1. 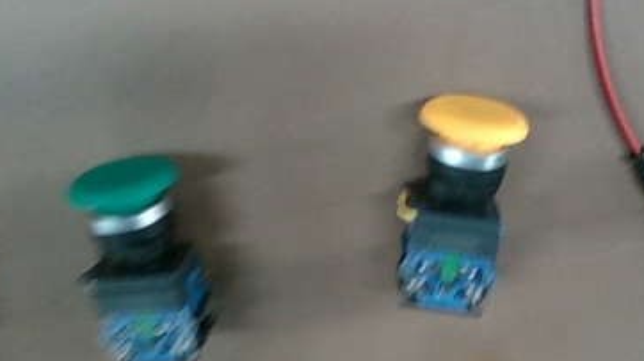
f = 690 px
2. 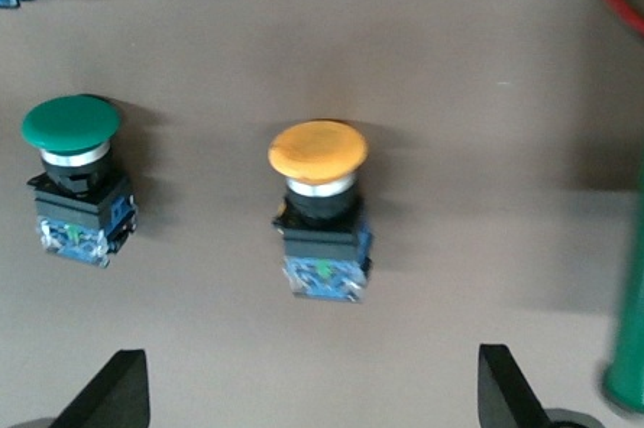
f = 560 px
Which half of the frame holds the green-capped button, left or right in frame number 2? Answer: Left
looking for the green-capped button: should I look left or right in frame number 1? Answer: Left
